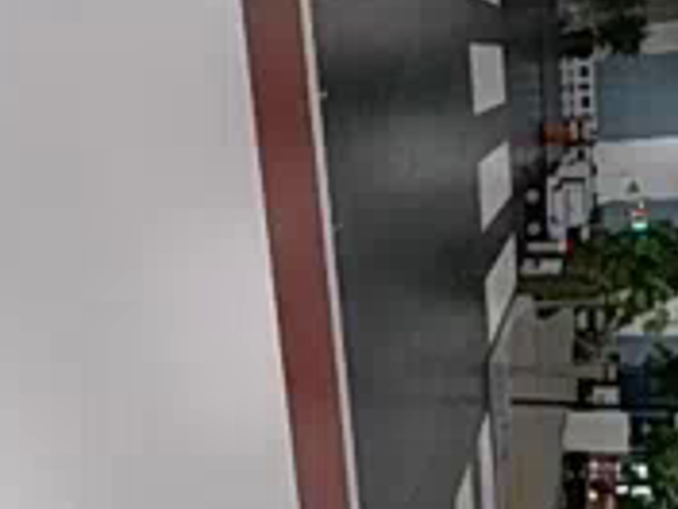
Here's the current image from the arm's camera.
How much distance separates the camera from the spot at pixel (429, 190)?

roughly 503.4 centimetres

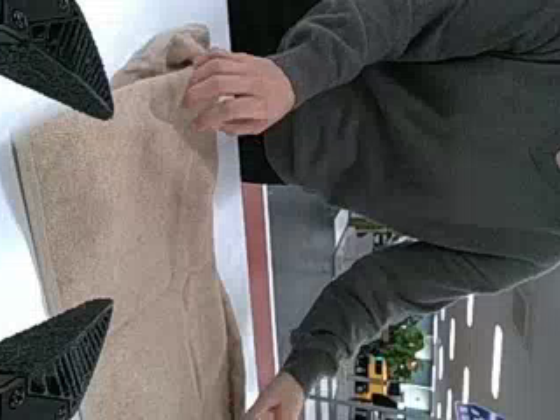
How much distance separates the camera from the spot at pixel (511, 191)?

roughly 59.3 centimetres

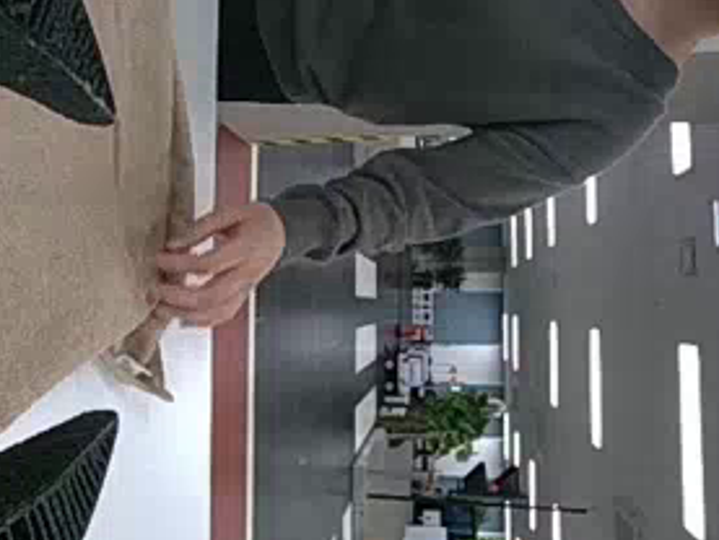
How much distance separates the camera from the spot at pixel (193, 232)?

roughly 50.6 centimetres

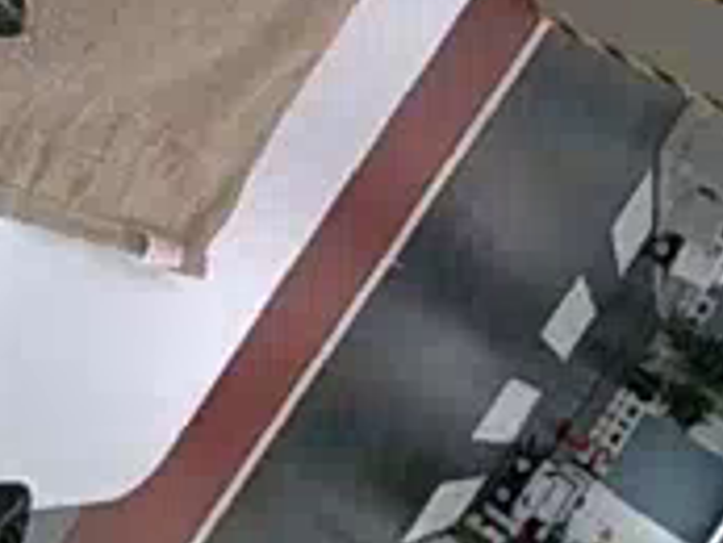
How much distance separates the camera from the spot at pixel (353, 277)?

roughly 310.5 centimetres

